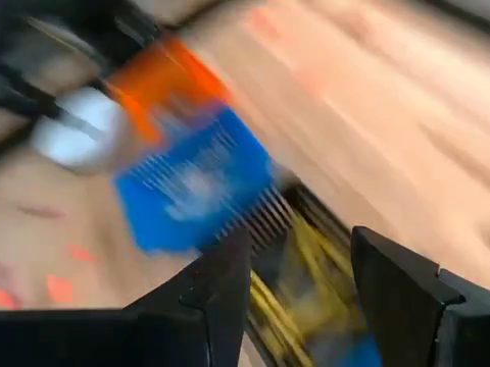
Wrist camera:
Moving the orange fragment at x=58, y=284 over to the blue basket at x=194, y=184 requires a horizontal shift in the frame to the right.
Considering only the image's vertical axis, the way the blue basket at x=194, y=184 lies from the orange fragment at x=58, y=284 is up.
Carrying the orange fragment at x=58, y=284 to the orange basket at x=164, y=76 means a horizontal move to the right in the frame.
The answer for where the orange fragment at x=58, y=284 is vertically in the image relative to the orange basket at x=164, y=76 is down.
